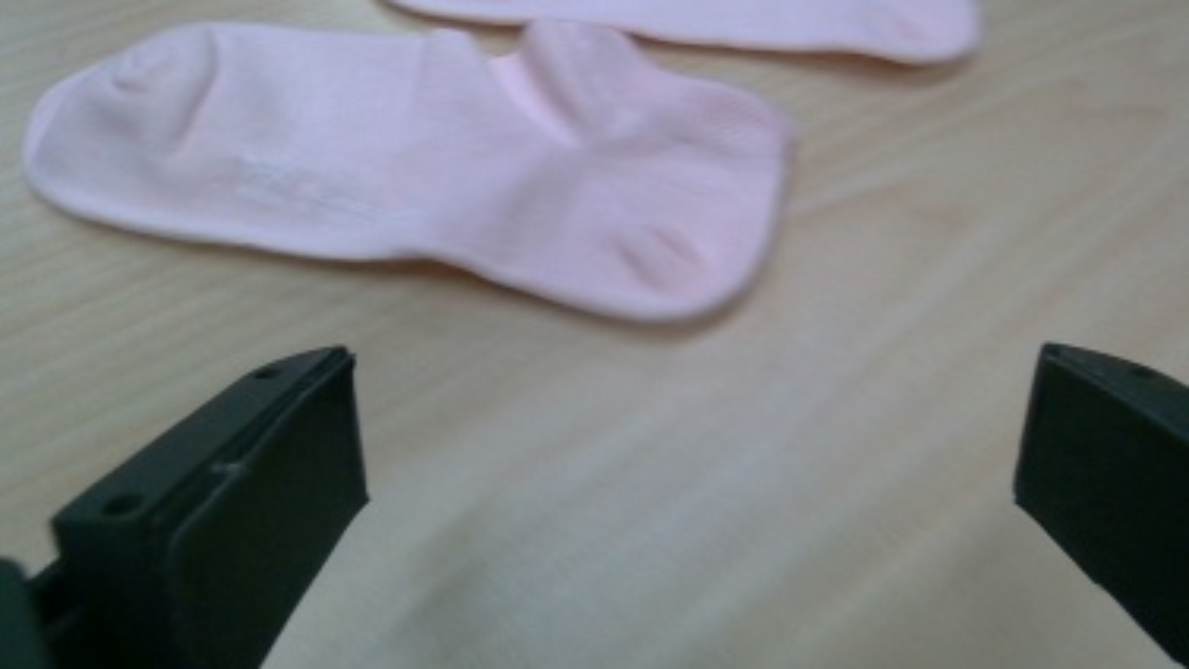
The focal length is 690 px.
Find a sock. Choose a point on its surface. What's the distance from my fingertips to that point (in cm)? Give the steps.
Where the fingertips would meet: at (683, 364), depth: about 11.2 cm
Sock: at (559, 168), depth: about 17.5 cm
Forward = object depth - fingertip depth = 17.5 - 11.2 = 6.3 cm
Right of the fingertips: about -2.6 cm
Down from the fingertips: about -4.6 cm
Total distance = sqrt(forward^2 + right^2 + down^2) = sqrt(6.3^2 + (-2.6)^2 + (-4.6)^2) = 8.2 cm
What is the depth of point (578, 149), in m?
0.179
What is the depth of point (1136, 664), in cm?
12.1
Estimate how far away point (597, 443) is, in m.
0.139
